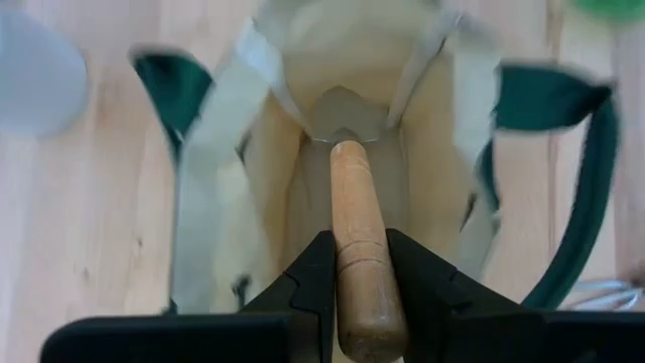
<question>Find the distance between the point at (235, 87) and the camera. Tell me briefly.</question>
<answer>Estimated at 13.0 cm.</answer>
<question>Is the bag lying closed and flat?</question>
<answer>No, the bag is standing open.</answer>
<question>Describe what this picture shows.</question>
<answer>A black gripper holds a wooden-handled trowel over an open, pale bag with dark green straps on a light wooden surface.</answer>
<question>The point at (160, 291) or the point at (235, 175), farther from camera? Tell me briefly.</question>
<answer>The point at (160, 291) is the farther one.</answer>
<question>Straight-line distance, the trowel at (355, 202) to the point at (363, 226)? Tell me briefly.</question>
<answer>roughly 1.2 cm</answer>
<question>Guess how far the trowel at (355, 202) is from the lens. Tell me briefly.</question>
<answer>Depth: 10.5 cm.</answer>
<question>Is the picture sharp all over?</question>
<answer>No, much of it is soft and blurry, especially around the edges.</answer>
